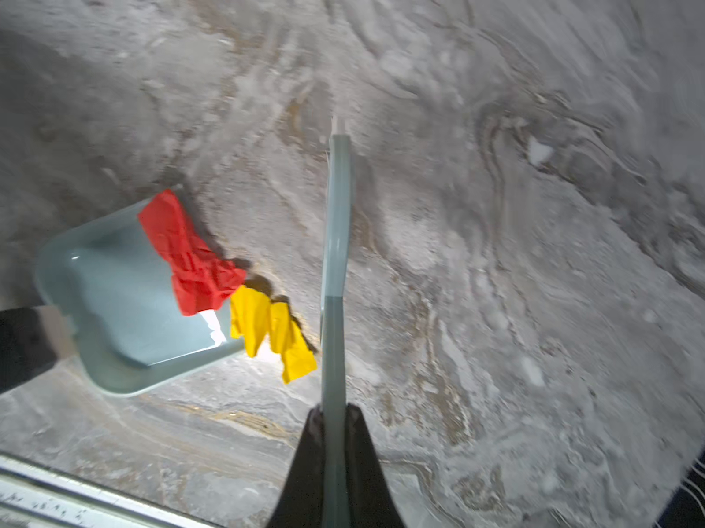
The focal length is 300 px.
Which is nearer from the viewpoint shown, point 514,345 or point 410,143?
point 410,143

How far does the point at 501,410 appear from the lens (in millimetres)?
284

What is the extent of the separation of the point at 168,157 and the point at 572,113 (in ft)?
1.03

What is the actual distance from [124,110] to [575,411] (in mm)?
448

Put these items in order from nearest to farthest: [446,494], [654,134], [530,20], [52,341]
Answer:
[52,341], [530,20], [654,134], [446,494]

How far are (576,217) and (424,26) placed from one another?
0.19 meters

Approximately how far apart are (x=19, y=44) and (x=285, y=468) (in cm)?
36.8

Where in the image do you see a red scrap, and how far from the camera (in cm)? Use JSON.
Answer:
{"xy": [191, 255], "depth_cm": 21.5}

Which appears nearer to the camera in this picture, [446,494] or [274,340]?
[274,340]

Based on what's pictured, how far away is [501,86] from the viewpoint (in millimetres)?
232

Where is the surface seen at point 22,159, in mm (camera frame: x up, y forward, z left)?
(72, 198, 241)

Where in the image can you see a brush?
(335,219)

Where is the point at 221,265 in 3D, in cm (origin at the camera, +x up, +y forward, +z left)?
(-0.1, 22.5, 10.3)

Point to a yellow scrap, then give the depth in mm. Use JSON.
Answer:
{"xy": [274, 333], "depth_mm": 241}

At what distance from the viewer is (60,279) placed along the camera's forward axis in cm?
21.3

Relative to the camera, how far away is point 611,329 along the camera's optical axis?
0.28 meters

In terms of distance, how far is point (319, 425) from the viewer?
0.273 feet

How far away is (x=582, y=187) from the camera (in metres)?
0.26

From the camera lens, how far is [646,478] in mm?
316

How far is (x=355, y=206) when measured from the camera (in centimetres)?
23.5
